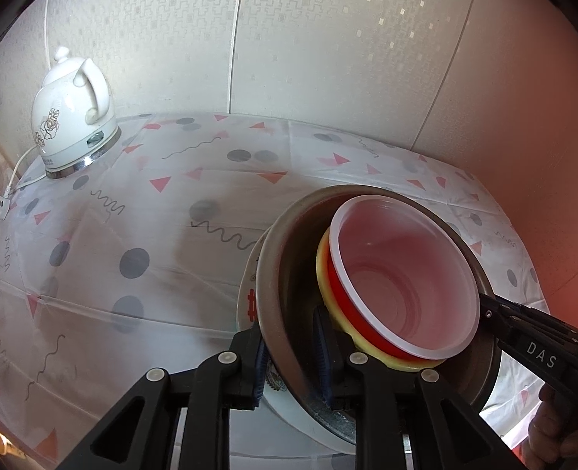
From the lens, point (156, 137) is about 29.8 centimetres away.
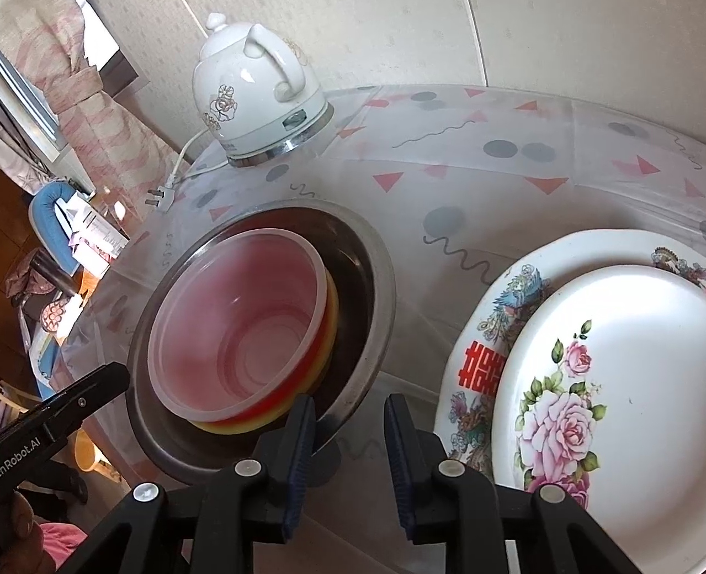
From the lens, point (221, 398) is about 18.4 centimetres away.
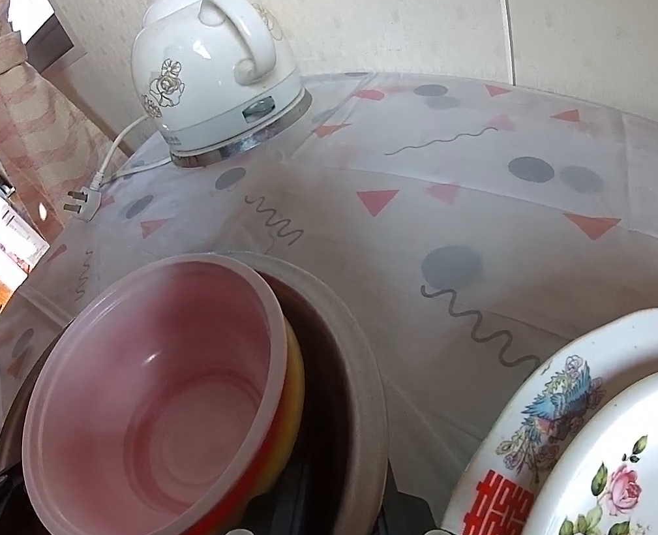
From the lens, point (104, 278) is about 29.0 centimetres away.
